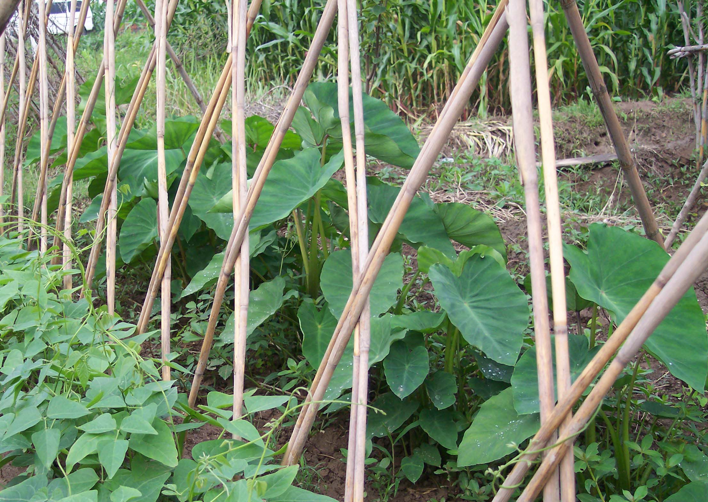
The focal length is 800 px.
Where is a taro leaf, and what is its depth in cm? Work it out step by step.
Location: (287, 186)
Edges: (209, 212), (342, 154)
Size in pixels = √((342 - 209)² + (212 - 154)²) = 145 px
Actual size ≈ 40.3 cm
Distance = focal length · actual size / size in pixels = 800 · 40.3 / 145 = 222.3 cm
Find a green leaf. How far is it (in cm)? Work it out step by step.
Location: (375, 125)
Edges: (306, 91), (416, 154)
Size in pixels = √((416 - 306)² + (154 - 91)²) = 127 px
Actual size ≈ 37.7 cm
Distance = focal length · actual size / size in pixels = 800 · 37.7 / 127 = 237.5 cm
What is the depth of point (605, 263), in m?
1.88
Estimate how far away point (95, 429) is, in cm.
157.5
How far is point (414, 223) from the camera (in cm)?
220.5
